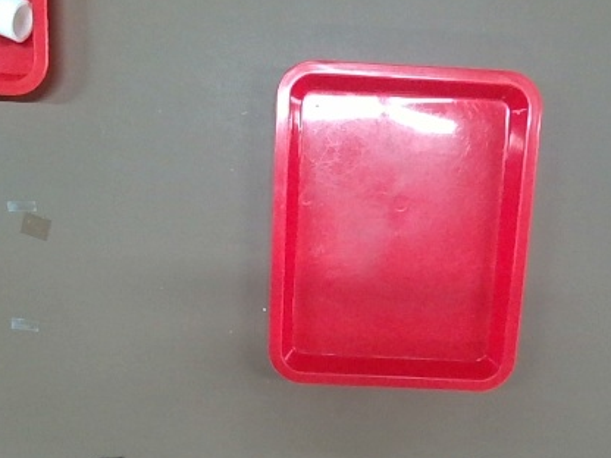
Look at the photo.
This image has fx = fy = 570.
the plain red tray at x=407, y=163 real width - 26.0 cm
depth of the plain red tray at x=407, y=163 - 59.7 cm
